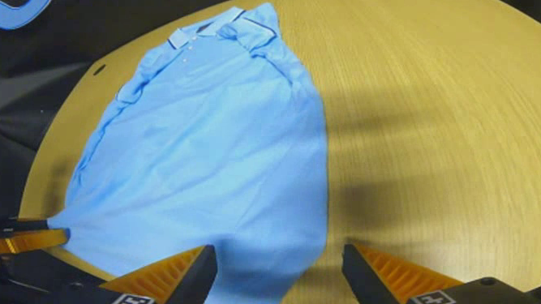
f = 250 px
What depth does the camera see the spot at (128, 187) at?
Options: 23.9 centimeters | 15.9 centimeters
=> 23.9 centimeters
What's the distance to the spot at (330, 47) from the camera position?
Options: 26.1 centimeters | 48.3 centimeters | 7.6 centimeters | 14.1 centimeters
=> 26.1 centimeters
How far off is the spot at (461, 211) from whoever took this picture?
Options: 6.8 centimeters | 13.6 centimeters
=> 13.6 centimeters
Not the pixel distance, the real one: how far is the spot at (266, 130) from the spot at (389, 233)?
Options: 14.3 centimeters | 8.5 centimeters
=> 14.3 centimeters
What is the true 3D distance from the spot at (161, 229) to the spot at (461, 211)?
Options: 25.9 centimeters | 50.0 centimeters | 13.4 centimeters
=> 25.9 centimeters
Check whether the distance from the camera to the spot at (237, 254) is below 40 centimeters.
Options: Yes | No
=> Yes
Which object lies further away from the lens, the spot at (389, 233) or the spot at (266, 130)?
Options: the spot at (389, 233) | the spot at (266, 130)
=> the spot at (266, 130)
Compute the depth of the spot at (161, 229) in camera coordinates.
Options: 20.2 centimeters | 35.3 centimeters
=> 20.2 centimeters
